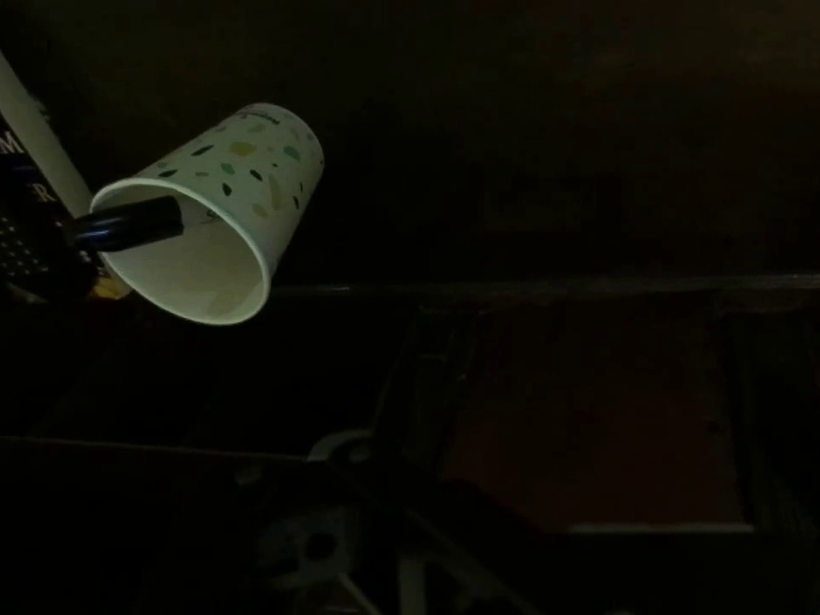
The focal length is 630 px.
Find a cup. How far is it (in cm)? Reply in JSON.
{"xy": [241, 176], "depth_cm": 30.6}
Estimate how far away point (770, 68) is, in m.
0.296
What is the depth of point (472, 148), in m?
0.357
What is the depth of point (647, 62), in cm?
30.6
